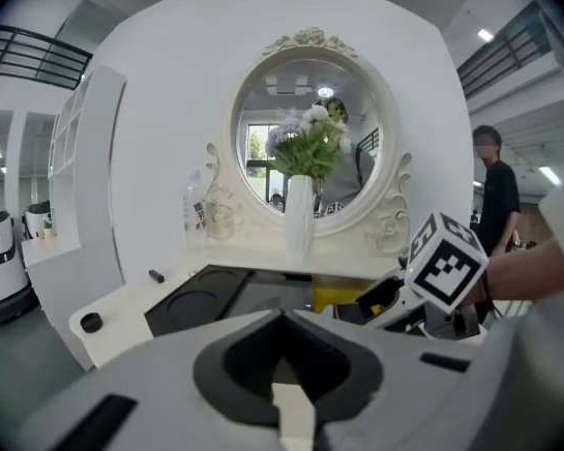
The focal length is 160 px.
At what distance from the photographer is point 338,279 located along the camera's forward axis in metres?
0.33

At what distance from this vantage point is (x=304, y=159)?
0.34 meters

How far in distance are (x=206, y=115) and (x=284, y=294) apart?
64.3cm

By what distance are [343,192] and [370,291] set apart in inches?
12.32

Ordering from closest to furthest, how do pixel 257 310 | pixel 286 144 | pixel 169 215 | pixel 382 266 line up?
pixel 257 310 → pixel 286 144 → pixel 382 266 → pixel 169 215

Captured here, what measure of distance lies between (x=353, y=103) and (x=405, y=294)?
0.54 m

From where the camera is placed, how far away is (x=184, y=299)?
21.8 cm

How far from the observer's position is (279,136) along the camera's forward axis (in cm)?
30.0

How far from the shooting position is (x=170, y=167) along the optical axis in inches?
22.29

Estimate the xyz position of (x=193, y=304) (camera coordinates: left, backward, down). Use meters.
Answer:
(0.141, -0.210, 0.124)

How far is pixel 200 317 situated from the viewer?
186 millimetres

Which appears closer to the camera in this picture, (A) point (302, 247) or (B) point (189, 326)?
(B) point (189, 326)

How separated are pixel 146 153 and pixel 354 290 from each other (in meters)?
1.00

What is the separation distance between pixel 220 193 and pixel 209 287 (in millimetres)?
292

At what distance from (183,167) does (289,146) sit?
0.47 metres

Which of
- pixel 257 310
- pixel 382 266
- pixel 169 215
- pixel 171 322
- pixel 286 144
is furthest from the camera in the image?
pixel 169 215

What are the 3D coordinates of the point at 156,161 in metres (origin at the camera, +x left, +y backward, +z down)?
(0.567, -0.576, -0.295)

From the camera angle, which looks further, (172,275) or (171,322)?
(172,275)

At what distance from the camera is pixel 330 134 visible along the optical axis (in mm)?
307

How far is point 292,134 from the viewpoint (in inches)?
12.03

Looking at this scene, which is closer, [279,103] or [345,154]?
[345,154]

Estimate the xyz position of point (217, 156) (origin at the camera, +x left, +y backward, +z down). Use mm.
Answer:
(194, -435, -210)

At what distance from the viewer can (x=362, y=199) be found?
39.9cm
